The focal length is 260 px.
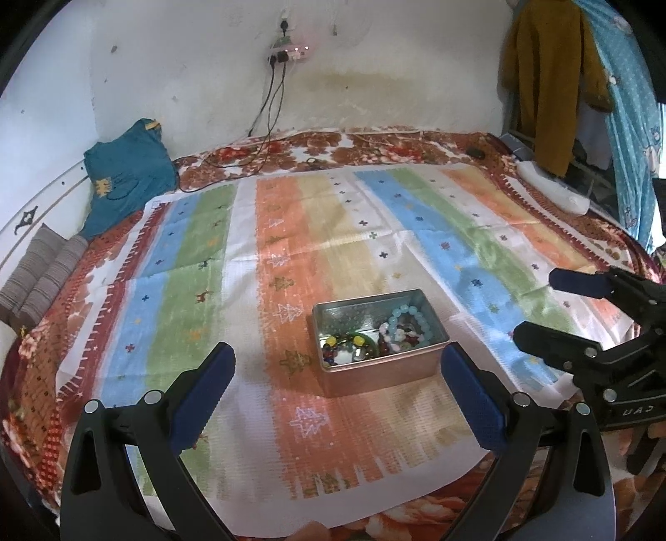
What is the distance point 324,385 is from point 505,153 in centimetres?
129.3

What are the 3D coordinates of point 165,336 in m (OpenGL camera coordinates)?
(-0.265, -0.095, -0.320)

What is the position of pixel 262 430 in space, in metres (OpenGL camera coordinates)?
(-0.081, -0.167, -0.230)

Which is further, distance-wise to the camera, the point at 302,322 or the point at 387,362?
the point at 302,322

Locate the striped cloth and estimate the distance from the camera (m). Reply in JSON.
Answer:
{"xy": [291, 249], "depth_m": 0.484}

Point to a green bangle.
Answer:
(367,343)

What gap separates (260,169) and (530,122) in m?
1.28

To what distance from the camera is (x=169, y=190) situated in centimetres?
72.3

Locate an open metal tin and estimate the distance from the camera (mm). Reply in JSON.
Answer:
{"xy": [433, 329], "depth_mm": 282}

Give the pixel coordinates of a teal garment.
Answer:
(125,174)

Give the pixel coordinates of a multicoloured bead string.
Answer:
(333,348)

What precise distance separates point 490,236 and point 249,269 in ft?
1.75

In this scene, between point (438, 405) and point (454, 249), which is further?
point (454, 249)

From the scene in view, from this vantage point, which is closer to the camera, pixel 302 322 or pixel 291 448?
pixel 291 448

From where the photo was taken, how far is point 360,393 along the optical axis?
0.27 metres

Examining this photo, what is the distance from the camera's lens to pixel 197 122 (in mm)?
840

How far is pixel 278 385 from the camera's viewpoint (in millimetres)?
276

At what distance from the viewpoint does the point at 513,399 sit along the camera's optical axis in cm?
6.2

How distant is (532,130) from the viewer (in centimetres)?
84.9

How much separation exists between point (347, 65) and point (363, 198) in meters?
0.71

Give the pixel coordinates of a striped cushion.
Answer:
(42,270)

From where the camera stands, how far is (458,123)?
1052 mm

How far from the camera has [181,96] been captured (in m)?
0.74
